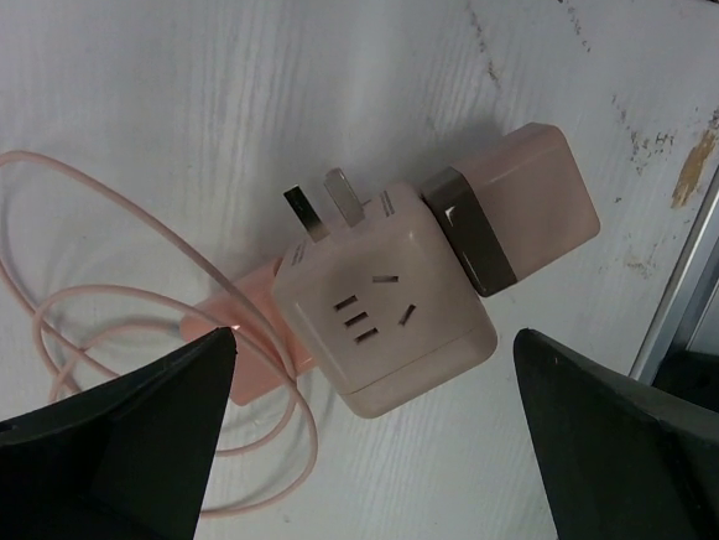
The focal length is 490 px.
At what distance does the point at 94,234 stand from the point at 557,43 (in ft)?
0.636

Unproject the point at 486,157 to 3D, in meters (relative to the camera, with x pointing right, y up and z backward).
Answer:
(0.039, 0.034, -0.148)

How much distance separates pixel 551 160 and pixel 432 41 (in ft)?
0.224

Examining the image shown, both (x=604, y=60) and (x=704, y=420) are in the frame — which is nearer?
(x=704, y=420)

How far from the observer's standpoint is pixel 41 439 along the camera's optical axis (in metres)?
0.069

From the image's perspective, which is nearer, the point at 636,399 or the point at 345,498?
the point at 636,399

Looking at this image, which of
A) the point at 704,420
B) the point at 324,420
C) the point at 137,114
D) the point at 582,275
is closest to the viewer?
the point at 704,420

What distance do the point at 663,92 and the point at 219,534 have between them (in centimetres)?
28.9

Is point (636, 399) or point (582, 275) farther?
point (582, 275)

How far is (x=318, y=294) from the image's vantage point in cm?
14.7

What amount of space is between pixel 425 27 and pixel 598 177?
0.091 meters

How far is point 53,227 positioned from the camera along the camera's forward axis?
19.8 centimetres

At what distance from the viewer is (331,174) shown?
0.159 meters

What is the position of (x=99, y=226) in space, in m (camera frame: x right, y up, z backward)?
(-0.104, 0.017, -0.198)

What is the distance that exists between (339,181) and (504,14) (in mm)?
88

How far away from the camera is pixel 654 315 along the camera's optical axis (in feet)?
0.706

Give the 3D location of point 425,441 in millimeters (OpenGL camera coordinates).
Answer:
(32, -84, -234)

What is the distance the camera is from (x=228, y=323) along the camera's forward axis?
0.175 m

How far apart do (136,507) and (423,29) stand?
0.557ft

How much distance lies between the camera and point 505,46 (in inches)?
7.03

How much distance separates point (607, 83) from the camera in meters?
0.183

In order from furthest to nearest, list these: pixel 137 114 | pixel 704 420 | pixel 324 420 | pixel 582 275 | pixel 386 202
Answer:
pixel 324 420, pixel 582 275, pixel 137 114, pixel 386 202, pixel 704 420

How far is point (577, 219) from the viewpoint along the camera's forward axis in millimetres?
149
